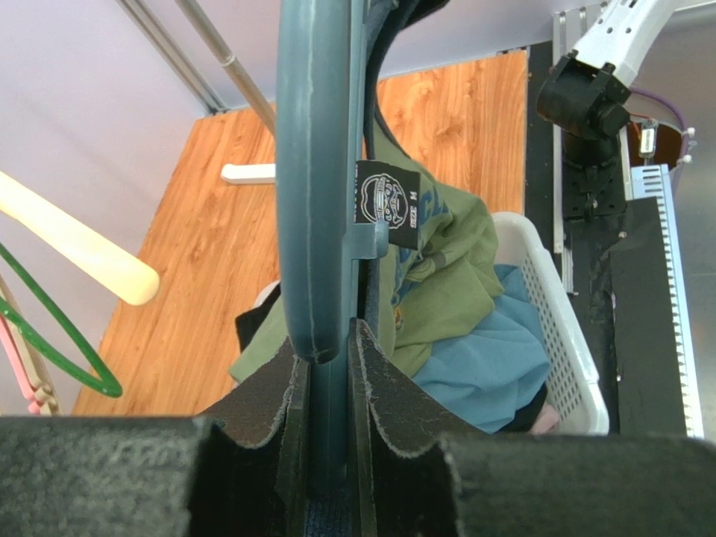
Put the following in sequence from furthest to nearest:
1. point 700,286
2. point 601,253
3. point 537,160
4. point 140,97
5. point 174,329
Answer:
point 140,97 > point 174,329 > point 537,160 > point 601,253 > point 700,286

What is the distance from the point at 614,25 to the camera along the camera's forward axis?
52.6 centimetres

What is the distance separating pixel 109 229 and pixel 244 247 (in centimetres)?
27.0

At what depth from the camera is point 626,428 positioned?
48.8 centimetres

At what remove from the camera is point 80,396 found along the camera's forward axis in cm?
79.7

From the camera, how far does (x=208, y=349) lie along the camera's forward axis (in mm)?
744

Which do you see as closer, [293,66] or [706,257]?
[293,66]

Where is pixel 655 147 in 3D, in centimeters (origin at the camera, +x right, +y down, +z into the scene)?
(37.6, -15.4, 63.2)

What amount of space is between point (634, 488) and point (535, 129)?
2.507 feet

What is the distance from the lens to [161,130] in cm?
99.4

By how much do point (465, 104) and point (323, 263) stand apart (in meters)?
0.779

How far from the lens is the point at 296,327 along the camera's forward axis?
0.315ft

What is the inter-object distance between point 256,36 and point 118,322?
611mm

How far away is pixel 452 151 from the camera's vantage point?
758mm

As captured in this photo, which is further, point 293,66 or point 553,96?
point 553,96

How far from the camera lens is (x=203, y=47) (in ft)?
3.272

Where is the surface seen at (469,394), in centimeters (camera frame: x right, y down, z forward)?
(10.1, 11.5, 44.7)
